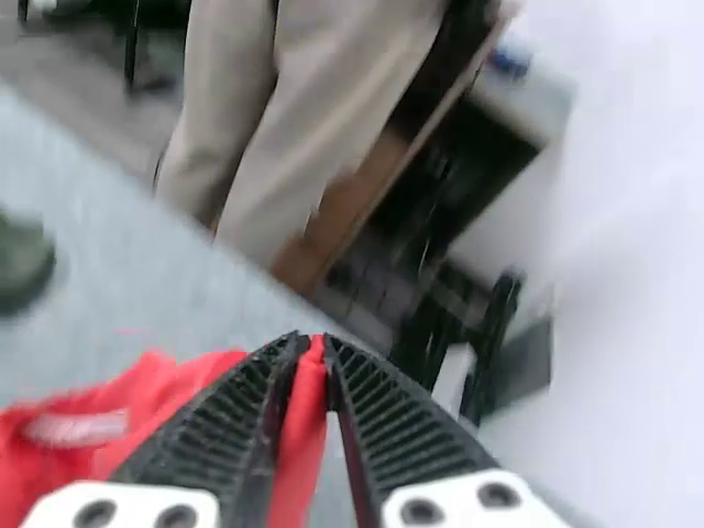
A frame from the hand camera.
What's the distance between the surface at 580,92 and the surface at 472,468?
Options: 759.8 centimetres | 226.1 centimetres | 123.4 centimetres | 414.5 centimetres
123.4 centimetres
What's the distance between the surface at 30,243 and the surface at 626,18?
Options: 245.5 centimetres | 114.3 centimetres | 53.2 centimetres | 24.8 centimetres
114.3 centimetres
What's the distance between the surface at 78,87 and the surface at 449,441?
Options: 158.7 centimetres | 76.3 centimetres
158.7 centimetres
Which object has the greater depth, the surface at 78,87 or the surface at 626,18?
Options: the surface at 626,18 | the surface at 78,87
the surface at 78,87
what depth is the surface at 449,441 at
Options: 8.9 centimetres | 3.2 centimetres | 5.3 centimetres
8.9 centimetres
